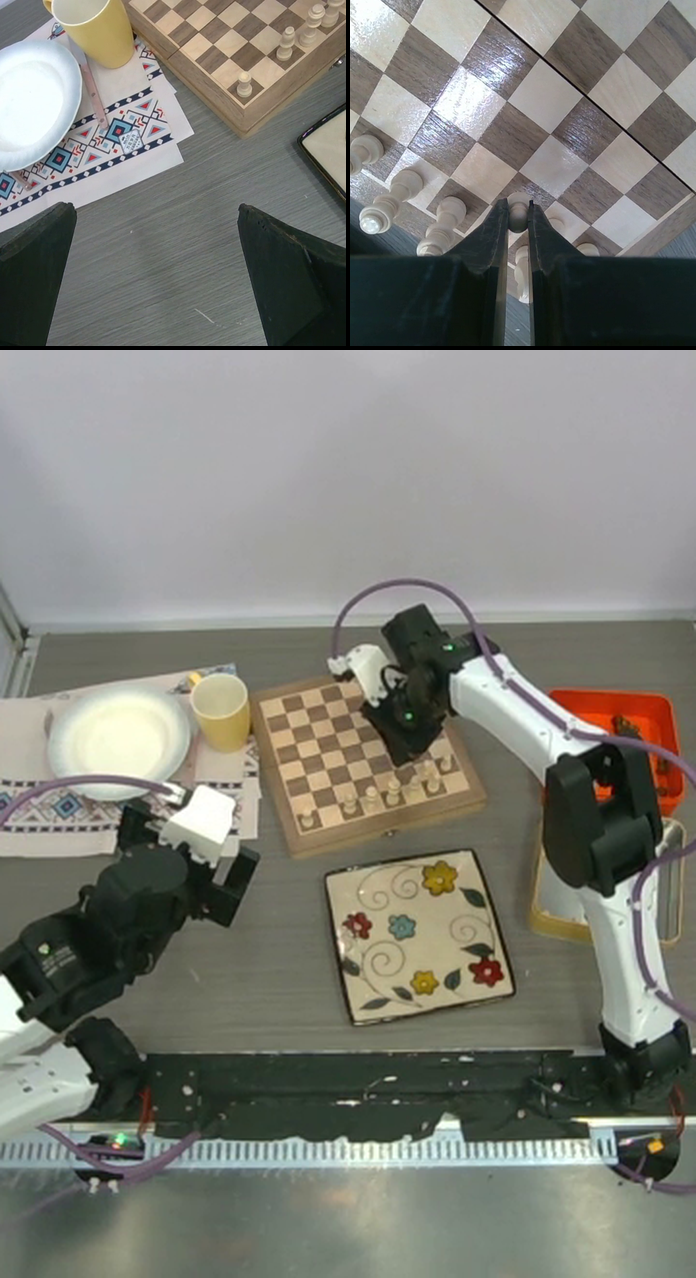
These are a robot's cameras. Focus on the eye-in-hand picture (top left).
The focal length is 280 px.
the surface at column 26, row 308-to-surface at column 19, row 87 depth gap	33.2 cm
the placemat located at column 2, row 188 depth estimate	40.4 cm
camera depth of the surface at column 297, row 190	31.4 cm
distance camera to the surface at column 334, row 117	30.5 cm
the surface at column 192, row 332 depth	30.2 cm
